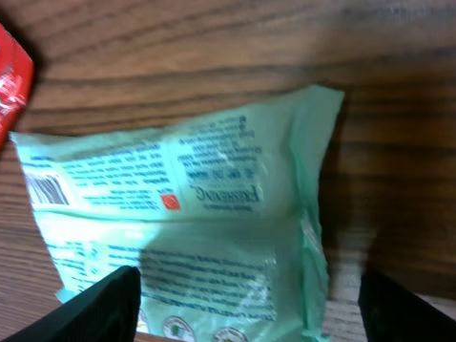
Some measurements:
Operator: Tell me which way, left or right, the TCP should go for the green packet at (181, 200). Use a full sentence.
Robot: Aligning the TCP with the green packet at (181, 200) requires a shift to the left.
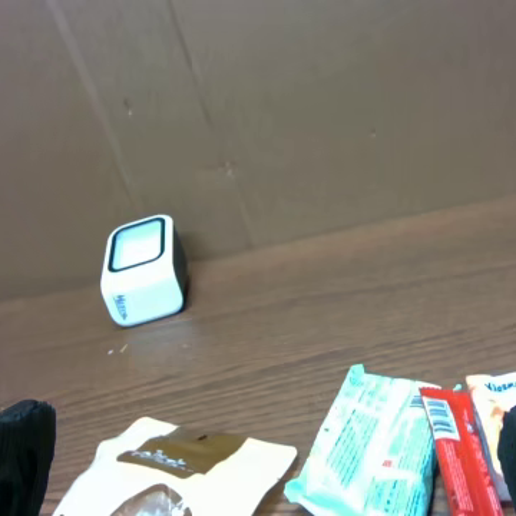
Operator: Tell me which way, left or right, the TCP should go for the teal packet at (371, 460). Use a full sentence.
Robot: Aligning the TCP with the teal packet at (371, 460) requires a shift to the right.
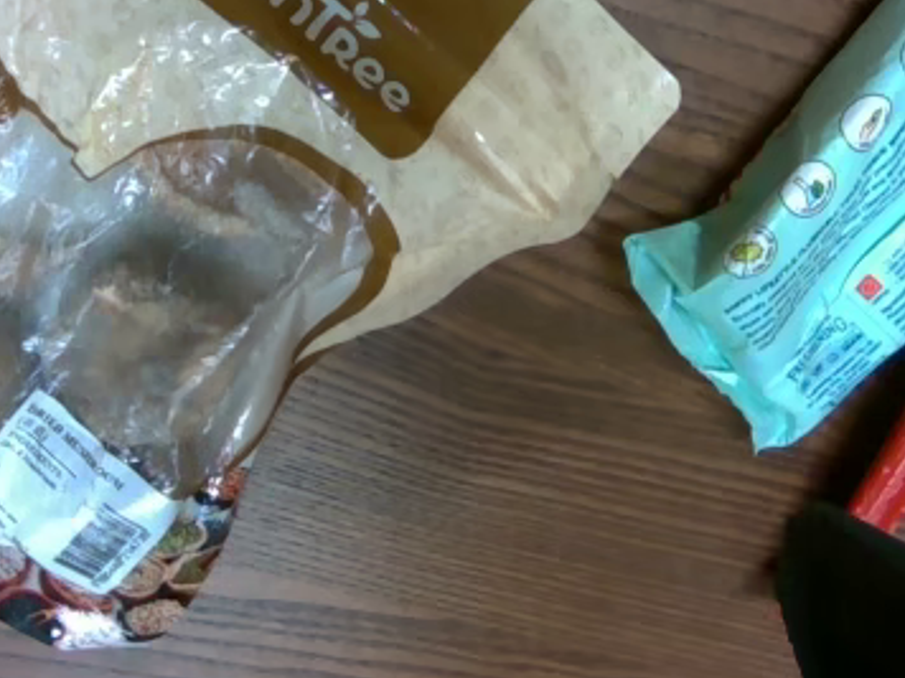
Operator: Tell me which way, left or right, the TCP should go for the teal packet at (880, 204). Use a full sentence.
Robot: Aligning the TCP with the teal packet at (880, 204) requires a shift to the right.
